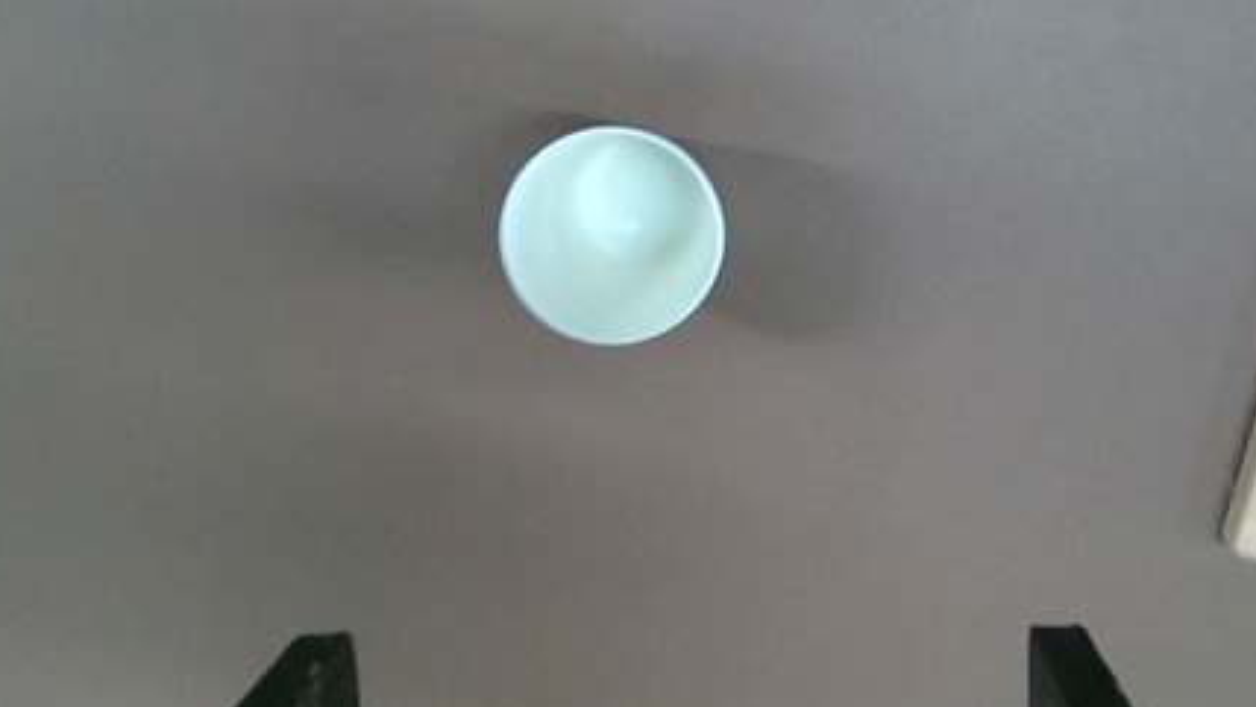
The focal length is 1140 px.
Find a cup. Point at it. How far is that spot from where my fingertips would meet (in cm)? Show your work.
Where the fingertips would meet: at (692, 647), depth: about 16.4 cm
Cup: at (614, 227), depth: about 45.9 cm
Ahead = object depth - fingertip depth = 45.9 - 16.4 = 29.5 cm
Right of the fingertips: about -5.1 cm
Down from the fingertips: about -6.2 cm
Straight-line distance = sqrt(ahead^2 + right^2 + down^2) = sqrt(29.5^2 + (-5.1)^2 + (-6.2)^2) = 30.6 cm
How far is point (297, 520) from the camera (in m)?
0.499
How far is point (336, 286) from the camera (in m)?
0.480
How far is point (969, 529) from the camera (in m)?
0.483
